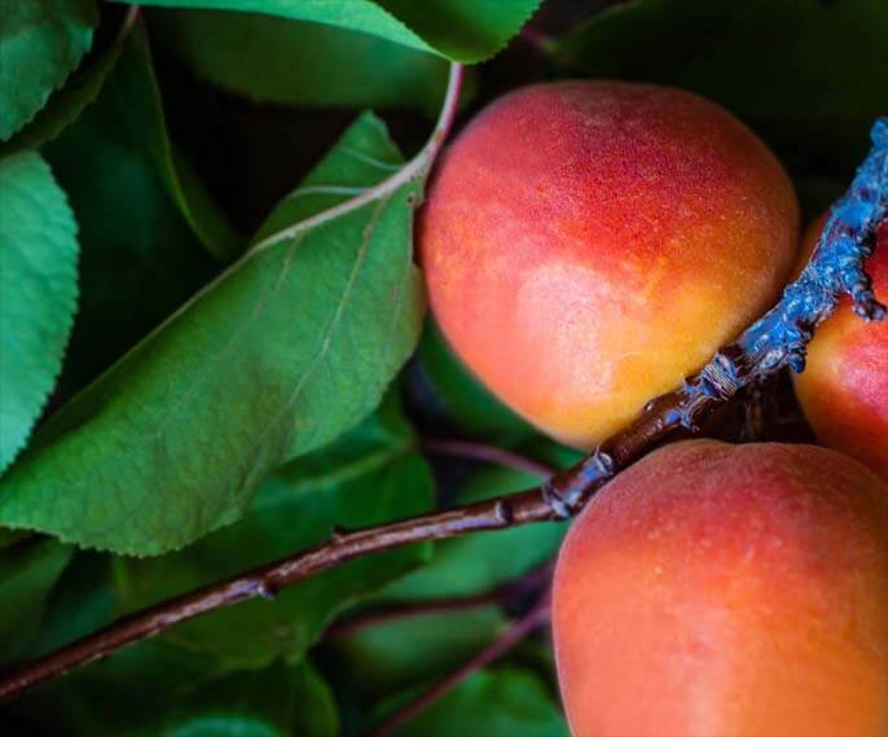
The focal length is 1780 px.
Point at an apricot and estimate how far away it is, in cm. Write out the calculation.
Position in the image: (602, 245)
Edges: (442, 328), (773, 157)
Size in pixels = sqrt((773 - 442)^2 + (328 - 157)^2) = 373 px
Physical size: about 4.8 cm
Depth = focal length * physical size / size in pixels = 1780 * 4.8 / 373 = 22.9 cm
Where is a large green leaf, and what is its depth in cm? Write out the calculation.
Position in the image: (289, 529)
Edges: (167, 637), (418, 456)
Size in pixels = sqrt((418 - 167)^2 + (637 - 456)^2) = 309 px
Physical size: about 4.8 cm
Depth = focal length * physical size / size in pixels = 1780 * 4.8 / 309 = 27.7 cm
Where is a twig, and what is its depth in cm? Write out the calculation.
Position in the image: (444, 604)
Edges: (325, 632), (550, 578)
Size in pixels = sqrt((550 - 325)^2 + (632 - 578)^2) = 231 px
Physical size: about 3.8 cm
Depth = focal length * physical size / size in pixels = 1780 * 3.8 / 231 = 29.3 cm
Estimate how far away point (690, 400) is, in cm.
22.5
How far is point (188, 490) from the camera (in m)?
0.246
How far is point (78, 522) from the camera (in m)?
0.241
